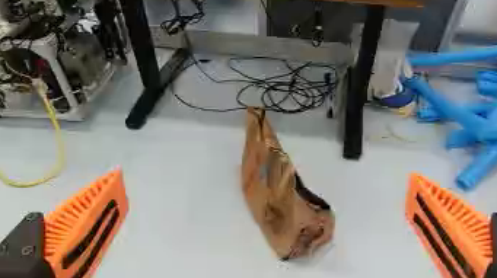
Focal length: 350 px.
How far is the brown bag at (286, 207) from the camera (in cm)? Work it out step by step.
Actual size ≈ 36.2 cm
Opposite edges: (244, 145), (315, 248)
Apparent size = √((315 - 244)² + (248 - 145)²) = 125 px
Distance = focal length × actual size / apparent size = 350 × 36.2 / 125 = 101.4 cm
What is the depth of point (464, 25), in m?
1.543
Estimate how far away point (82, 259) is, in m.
0.135
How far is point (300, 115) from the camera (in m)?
1.500
